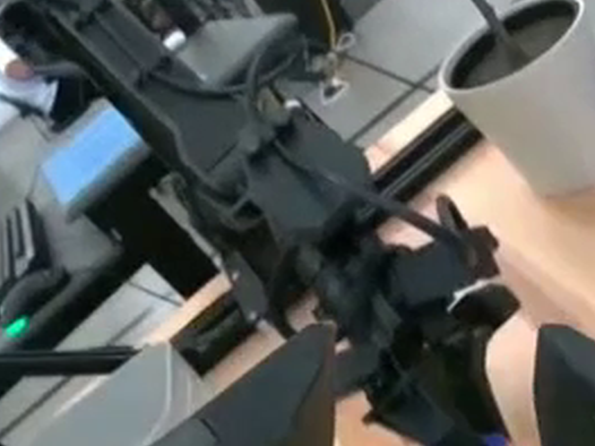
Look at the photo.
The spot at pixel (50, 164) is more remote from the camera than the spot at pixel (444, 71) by 74.3 centimetres.
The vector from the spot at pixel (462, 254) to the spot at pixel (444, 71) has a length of 28.5 centimetres.
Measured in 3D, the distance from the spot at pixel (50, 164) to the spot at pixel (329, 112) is 242.9 centimetres.
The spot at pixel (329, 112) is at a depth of 369.3 centimetres.
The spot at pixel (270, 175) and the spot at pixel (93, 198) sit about 73.3 centimetres from each other.
